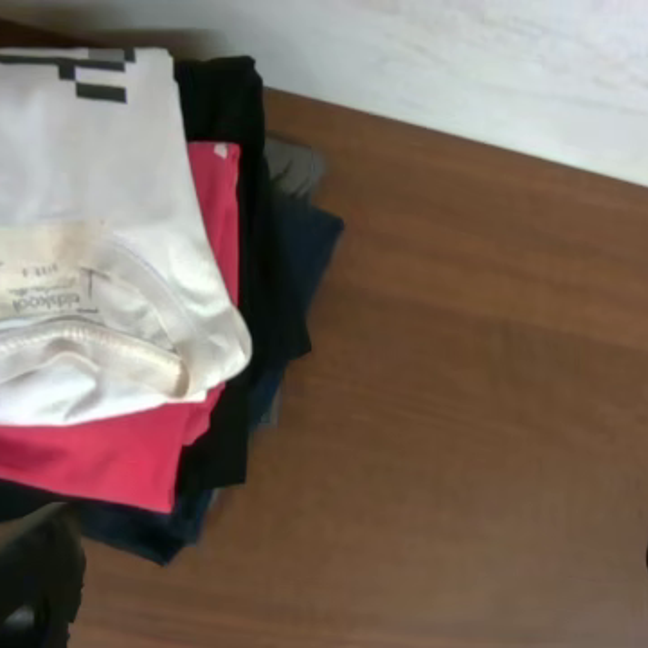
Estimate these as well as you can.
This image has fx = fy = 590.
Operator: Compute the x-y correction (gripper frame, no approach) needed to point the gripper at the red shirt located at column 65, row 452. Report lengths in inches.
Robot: It's 6.7 in left and 5.2 in down.
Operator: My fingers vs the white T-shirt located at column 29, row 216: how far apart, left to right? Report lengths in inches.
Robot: 7.0 in left, more or less.
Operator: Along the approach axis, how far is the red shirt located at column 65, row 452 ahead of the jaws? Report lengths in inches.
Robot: Approx. 7.3 in.
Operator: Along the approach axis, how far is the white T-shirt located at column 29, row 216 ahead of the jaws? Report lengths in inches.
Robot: 8.9 in from the fingertips.
